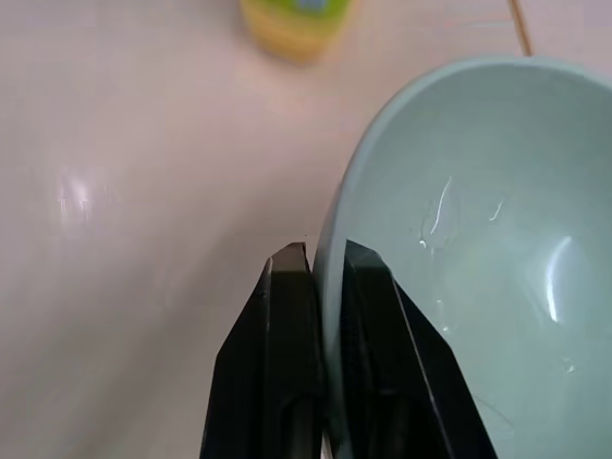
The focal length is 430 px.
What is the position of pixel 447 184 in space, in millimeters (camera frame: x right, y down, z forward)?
(42, -14, 129)

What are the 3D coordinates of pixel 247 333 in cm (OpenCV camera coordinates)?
(-0.9, 1.6, 6.6)

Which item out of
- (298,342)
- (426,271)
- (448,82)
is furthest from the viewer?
(426,271)

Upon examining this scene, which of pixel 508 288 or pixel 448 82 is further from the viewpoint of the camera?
pixel 508 288

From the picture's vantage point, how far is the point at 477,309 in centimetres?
13.9

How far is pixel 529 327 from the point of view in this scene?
14.2 centimetres

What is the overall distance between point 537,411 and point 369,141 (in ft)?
0.37

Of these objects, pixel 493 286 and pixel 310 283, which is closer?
pixel 310 283

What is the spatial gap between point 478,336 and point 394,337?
0.09 meters

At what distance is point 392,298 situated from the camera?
0.07 metres

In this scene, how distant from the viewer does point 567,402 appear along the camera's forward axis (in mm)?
140

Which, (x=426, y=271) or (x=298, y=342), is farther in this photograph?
(x=426, y=271)

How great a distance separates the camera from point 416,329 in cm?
6.6

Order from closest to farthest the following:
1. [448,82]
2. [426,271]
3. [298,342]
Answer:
[298,342]
[448,82]
[426,271]

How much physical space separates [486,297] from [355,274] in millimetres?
86

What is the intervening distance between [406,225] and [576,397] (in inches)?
3.21

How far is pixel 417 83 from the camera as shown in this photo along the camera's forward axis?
0.08 m

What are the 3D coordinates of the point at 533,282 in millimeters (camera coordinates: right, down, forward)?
(76, 18, 144)

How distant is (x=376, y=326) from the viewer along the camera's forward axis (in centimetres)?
6.5

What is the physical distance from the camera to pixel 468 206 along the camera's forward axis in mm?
135

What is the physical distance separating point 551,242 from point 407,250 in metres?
0.05

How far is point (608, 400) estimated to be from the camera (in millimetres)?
141

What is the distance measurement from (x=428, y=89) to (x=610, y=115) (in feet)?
0.21
